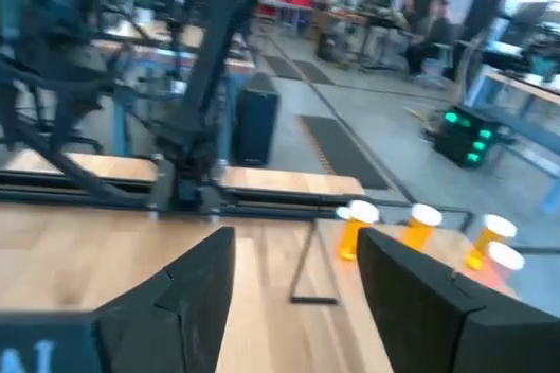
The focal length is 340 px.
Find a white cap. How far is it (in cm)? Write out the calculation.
Location: (497, 224)
Opposite edges: (483, 217), (515, 233)
Apparent size = √((515 - 483)² + (233 - 217)²) = 36 px
Physical size ≈ 3.5 cm
Distance = focal length · physical size / apparent size = 340 · 3.5 / 36 = 33.1 cm
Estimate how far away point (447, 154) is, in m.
3.583
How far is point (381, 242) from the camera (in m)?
0.093
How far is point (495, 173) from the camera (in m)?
3.413
